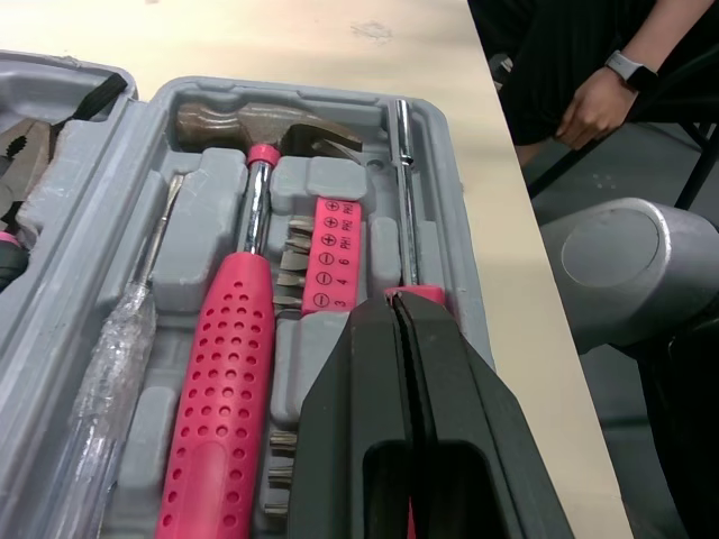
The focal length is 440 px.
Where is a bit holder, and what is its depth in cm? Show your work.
Position in the image: (331, 253)
Endpoints: (309, 255), (359, 261)
Size in pixels = sqrt((359 - 309)**2 + (261 - 255)**2) = 50 px
True size ~ 1.5 cm
Depth = focal length * true size / size in pixels = 440 * 1.5 / 50 = 13.2 cm
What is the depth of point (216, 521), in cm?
9.2
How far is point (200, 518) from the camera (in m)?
0.091
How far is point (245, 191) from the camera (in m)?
0.153
